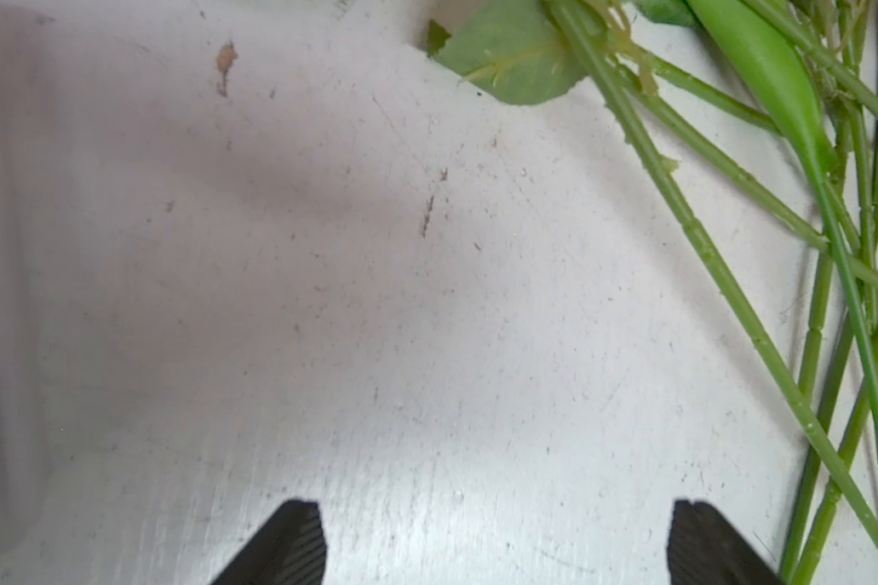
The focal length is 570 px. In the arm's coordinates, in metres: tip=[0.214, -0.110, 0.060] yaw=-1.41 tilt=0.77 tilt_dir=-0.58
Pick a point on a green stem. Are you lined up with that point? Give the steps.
Green stem: pixel (593, 58)
Going straight down, the gripper lands at: (376, 447)
Error right in the picture ~ 0.042 m
Error up in the picture ~ 0.088 m
Picture right, in the arm's axes = (cos(yaw), sin(yaw)) = (cos(-1.41), sin(-1.41)) = (0.160, -0.987)
Picture up, in the arm's axes = (-sin(yaw), cos(yaw)) = (0.987, 0.160)
Move = error right * picture right + error up * picture up = 0.042 * (0.160, -0.987) + 0.088 * (0.987, 0.160) = (0.094, -0.027) m
Goal = tip + move = (0.214, -0.110) + (0.094, -0.027) = (0.308, -0.137) m
Length of the move = sqrt(0.094**2 + (-0.027)**2) = 0.098 m
Lined up (within 0.02 m)? 0.098 >= 0.02, so no
